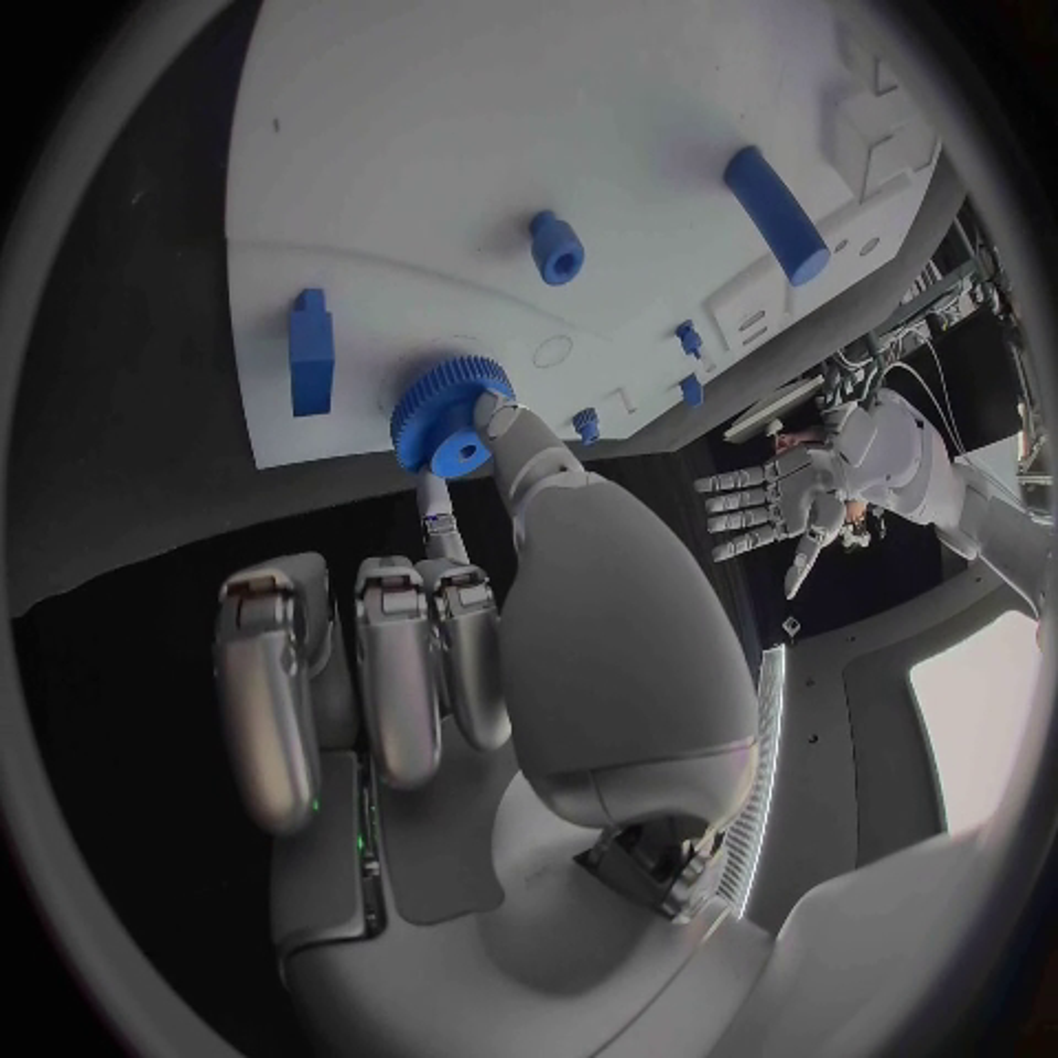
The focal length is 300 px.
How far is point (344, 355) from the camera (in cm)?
9.4
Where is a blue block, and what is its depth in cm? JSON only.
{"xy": [309, 320], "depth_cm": 6.4}
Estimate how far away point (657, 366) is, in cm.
21.4
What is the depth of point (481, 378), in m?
0.127
